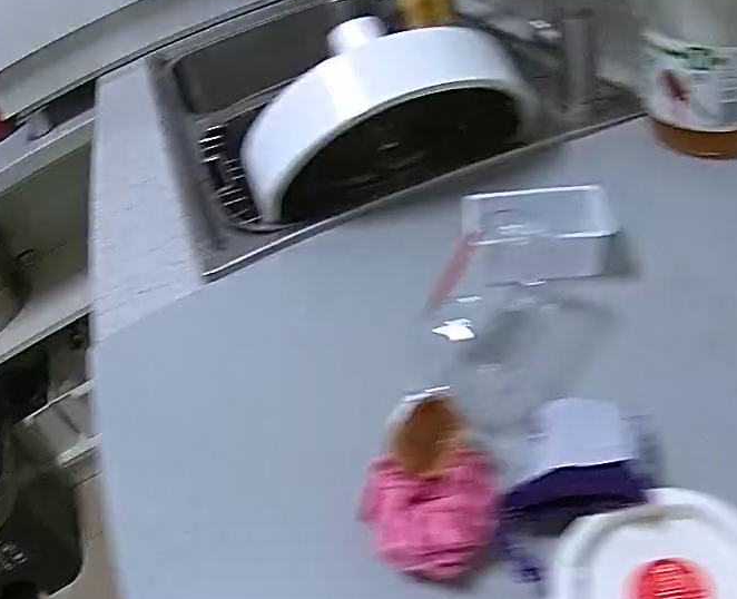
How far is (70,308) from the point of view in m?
1.33

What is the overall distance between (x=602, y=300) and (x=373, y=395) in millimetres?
143

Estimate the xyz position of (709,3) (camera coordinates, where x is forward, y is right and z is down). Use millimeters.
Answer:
(402, 220, -218)

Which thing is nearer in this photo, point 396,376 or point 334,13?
point 396,376

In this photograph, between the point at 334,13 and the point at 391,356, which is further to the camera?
the point at 334,13

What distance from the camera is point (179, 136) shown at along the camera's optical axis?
73.8cm

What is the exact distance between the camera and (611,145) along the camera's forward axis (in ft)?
1.69

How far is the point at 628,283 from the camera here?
0.39 meters

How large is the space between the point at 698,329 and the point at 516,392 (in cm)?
11.1

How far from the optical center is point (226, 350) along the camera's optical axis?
427 mm

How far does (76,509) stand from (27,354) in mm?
392

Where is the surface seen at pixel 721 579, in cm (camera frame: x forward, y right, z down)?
(23.1, 14.1, 10.8)

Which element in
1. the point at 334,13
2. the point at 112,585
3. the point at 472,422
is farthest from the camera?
the point at 112,585

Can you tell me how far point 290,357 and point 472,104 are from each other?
0.29 meters

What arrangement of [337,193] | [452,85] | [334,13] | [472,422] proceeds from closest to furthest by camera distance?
[472,422] < [452,85] < [337,193] < [334,13]

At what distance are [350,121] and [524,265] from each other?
0.15 meters

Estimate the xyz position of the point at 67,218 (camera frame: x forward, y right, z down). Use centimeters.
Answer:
(150.5, -70.5, -21.9)

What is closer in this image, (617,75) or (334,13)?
(617,75)

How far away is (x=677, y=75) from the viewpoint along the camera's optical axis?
0.44 meters

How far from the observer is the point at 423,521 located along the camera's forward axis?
266 millimetres

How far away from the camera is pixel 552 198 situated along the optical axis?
16.30 inches

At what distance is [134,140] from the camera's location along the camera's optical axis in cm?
77.9

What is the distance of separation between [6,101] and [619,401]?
3.701 feet
